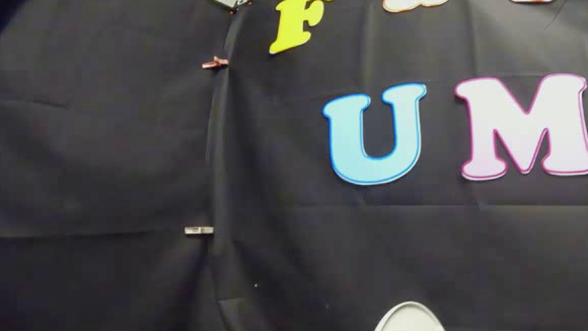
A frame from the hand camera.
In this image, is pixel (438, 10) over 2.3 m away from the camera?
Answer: No.
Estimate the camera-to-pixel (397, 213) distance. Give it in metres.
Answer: Approximately 0.828 m.
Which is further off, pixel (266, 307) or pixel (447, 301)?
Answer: Pixel (266, 307).
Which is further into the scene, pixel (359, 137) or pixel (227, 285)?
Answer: Pixel (227, 285).
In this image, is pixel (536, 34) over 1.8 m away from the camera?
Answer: No.
